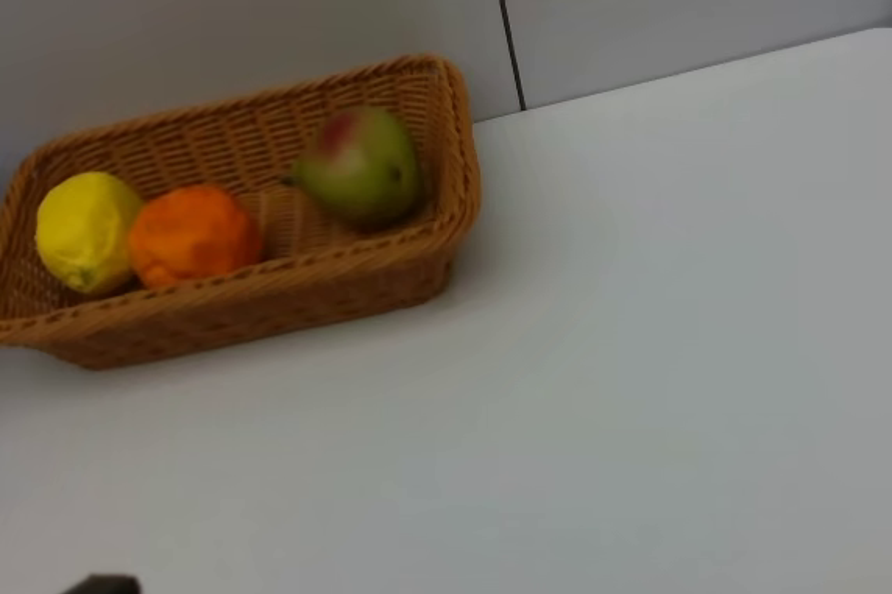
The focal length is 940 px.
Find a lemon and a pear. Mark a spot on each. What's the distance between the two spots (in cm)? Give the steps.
Lemon: pixel (88, 214), depth ≈ 55.9 cm
Pear: pixel (359, 170), depth ≈ 54.7 cm
Gap in the image plane ≈ 16.3 cm
Depth gap = 55.9 - 54.7 = 1.2 cm
Total distance = sqrt(gap in the image plane^2 + depth gap^2) = sqrt(16.3^2 + 1.2^2) = 16.3 cm
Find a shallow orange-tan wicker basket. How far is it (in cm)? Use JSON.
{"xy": [323, 273], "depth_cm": 49.4}
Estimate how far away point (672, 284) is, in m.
0.524
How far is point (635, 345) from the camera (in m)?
0.500
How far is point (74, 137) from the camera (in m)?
0.624
